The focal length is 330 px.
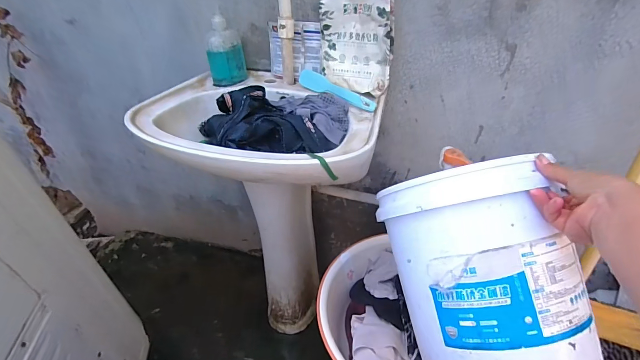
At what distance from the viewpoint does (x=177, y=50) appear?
846mm

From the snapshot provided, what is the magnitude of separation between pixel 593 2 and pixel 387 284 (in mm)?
635

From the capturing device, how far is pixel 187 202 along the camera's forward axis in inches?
48.63

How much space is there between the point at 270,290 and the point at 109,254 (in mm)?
843

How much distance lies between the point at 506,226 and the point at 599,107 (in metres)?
0.47

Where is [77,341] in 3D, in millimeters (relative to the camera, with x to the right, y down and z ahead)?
(-461, 307, 623)

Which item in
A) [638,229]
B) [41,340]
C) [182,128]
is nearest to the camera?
[638,229]

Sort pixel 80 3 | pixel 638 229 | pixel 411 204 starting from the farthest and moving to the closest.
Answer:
pixel 80 3
pixel 411 204
pixel 638 229

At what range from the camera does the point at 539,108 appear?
27.23 inches

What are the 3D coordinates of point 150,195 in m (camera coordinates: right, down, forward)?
(-0.649, 0.058, 1.254)

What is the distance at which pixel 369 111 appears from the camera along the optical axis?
65.2cm

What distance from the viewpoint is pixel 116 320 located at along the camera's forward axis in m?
0.76

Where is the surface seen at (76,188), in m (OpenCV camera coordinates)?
(-1.058, 0.039, 1.423)

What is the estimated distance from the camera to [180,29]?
0.81 meters

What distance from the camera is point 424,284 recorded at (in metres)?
0.43

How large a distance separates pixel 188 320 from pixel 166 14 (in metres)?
0.95

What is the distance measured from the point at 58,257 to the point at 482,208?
72.0cm

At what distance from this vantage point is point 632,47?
0.58 meters

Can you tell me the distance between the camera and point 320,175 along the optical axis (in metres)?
0.52

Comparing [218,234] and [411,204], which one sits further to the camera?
[218,234]

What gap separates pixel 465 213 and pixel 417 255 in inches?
3.40

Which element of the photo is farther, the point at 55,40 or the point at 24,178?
the point at 55,40

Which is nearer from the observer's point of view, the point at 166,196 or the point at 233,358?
the point at 233,358
